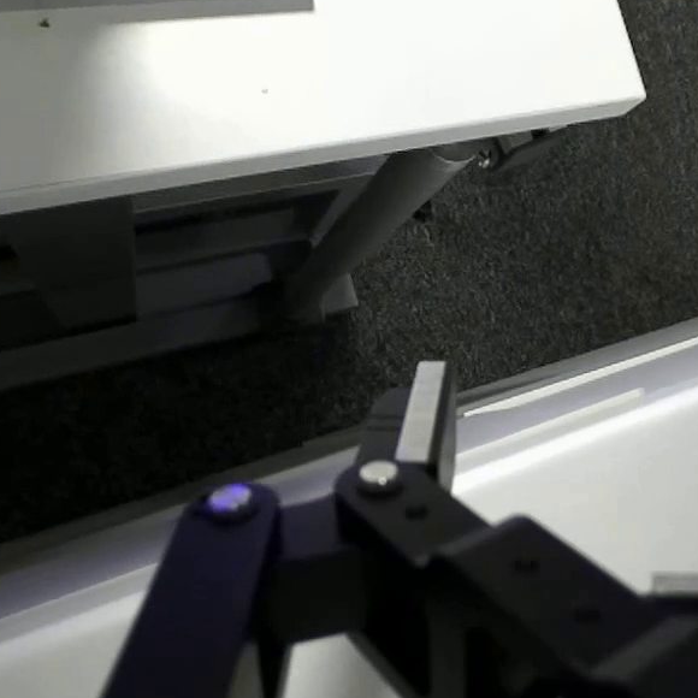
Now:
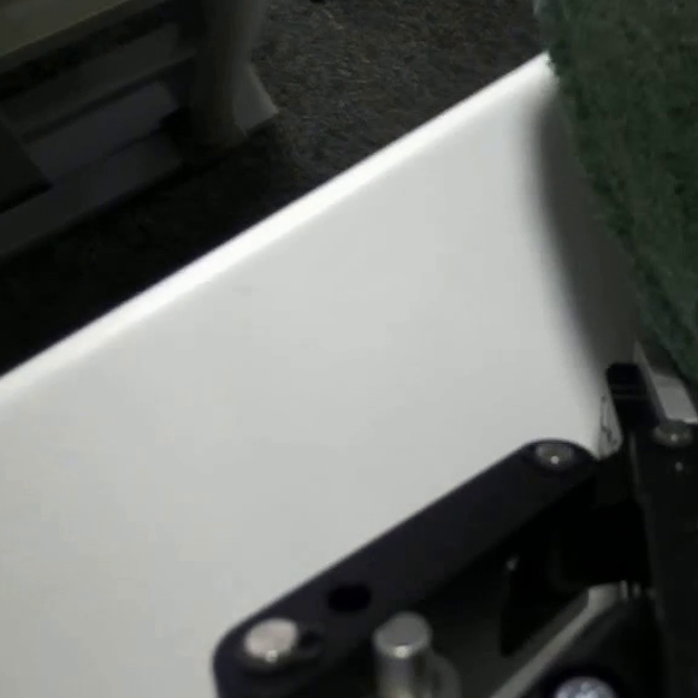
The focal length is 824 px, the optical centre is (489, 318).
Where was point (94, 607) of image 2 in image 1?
out of view
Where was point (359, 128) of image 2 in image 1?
[423, 335]
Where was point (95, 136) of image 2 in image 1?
[191, 286]
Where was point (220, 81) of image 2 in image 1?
[326, 274]
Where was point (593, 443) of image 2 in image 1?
out of view
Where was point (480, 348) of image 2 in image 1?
hidden
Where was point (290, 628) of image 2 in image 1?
on the gripper
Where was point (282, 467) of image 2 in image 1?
hidden
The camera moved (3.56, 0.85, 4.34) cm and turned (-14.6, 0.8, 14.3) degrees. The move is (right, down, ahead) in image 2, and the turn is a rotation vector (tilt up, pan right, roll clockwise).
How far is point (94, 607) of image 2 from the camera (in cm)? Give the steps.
In image 1: out of view, so can't triangulate
Depth ≈ 13.5 cm
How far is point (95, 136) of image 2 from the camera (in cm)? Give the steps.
In image 1: (191, 286)
Lens distortion: small
Corrected for the turn = (191, 286) rotated by (14.6, -0.8, -14.3) degrees = (143, 151)
Shift in x = 143 - 95 = 48 px
Pixels from centre = 143 - 489 = -346 px
Depth = (focal length × move right - pixels from centre × move ahead) / shift = (824 × 3.56 - (-346) × 4.34) / 48 = (2933.44 - (-1501.64)) / 48 = 4435.08 / 48 = 92.4 cm
